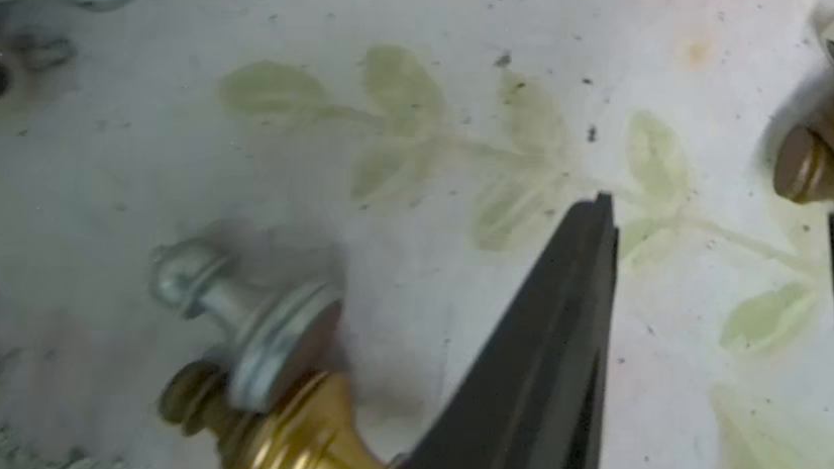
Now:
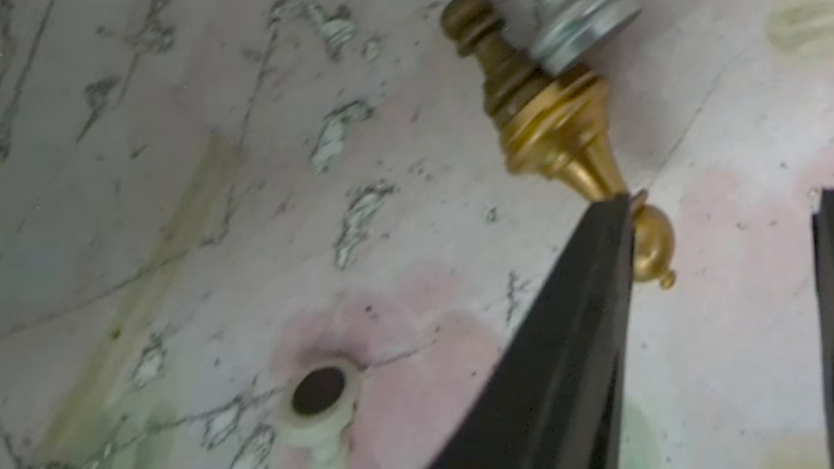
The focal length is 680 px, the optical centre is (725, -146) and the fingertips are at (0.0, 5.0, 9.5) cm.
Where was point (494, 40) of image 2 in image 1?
[217, 401]
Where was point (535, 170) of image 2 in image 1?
out of view
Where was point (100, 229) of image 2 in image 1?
out of view
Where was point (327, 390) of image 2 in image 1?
out of view
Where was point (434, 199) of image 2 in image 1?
out of view
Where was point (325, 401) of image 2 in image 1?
out of view
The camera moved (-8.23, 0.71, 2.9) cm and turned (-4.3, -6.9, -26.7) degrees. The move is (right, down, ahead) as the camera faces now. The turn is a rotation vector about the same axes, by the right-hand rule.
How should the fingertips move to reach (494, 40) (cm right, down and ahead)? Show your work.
Same point in image 1: (217, 401)
Lens distortion: small
Corrected for the turn = (217, 401) rotated by (4.3, 6.9, 26.7) degrees = (198, 53)
Parallax in x = 198 - 494 = -296 px
Pixels from centre = 198 - 725 = -527 px
Depth = (focal length * move right - pixels from centre * move ahead) / parallax = (680 * (-8.23) - (-527) * 2.9) / (-296) = (-5596.4 - (-1528.3)) / (-296) = -4068.1 / (-296) = 13.7 cm
Right of the camera ≈ -4.7 cm
Down from the camera ≈ 3.5 cm
Offset = (right, down, depth) - fingertips = (-4.7, 3.5, 13.7) - (0.0, 5.0, 9.5) = (-4.7, -1.5, 4.2) cm
If I closed now, would that point be between the fingertips? no
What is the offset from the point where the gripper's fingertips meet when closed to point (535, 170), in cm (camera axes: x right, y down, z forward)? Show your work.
Same point in image 1: out of view, so can't triangulate
Depth by eye ≈ 13.5 cm
Right of the camera ≈ -3.8 cm
Down from the camera ≈ 5.9 cm
Offset = (right, down, depth) - fingertips = (-3.8, 5.9, 13.5) - (0.0, 5.0, 9.5) = (-3.8, 0.9, 4.0) cm
If I closed now, would that point be between the fingertips? no
